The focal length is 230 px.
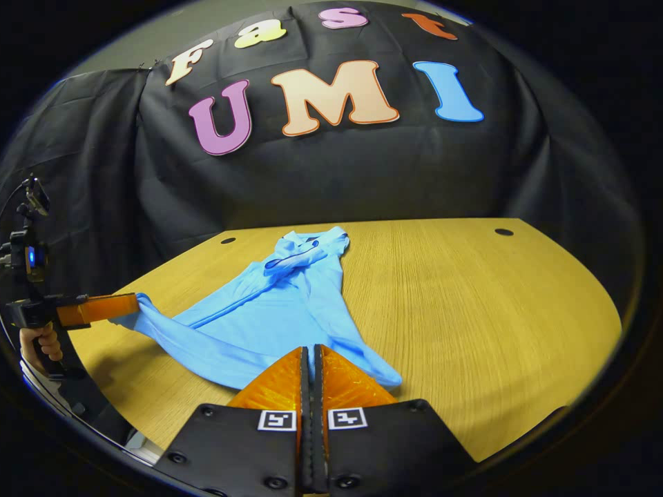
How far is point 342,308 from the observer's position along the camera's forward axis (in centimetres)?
29.0

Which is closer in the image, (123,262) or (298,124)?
(298,124)

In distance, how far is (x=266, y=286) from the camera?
36.5 centimetres

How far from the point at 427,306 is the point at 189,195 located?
2.960 ft

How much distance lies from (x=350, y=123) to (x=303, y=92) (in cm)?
19.4

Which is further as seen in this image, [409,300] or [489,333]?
[409,300]

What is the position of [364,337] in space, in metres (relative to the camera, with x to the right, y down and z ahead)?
(0.042, 0.122, 0.245)

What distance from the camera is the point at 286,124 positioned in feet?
1.90

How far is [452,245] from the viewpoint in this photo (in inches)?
17.71

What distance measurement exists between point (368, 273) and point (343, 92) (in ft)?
1.98

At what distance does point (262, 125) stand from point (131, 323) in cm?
69.5

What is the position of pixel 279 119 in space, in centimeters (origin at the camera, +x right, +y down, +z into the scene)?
(-15.2, -46.6, 57.1)

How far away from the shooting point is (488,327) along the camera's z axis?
214mm

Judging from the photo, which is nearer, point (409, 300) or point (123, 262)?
point (409, 300)

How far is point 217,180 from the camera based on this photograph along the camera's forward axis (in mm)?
697

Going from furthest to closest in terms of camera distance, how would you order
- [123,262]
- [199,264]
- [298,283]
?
[123,262], [199,264], [298,283]

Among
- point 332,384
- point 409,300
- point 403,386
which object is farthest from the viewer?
point 409,300

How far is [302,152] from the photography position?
0.62 m

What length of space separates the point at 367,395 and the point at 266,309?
257mm

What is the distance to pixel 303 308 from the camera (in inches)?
12.07

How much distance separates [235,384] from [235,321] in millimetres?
149

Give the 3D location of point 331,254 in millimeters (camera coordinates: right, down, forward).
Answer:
(1, 14, 466)

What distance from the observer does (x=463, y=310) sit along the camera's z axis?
0.846 feet
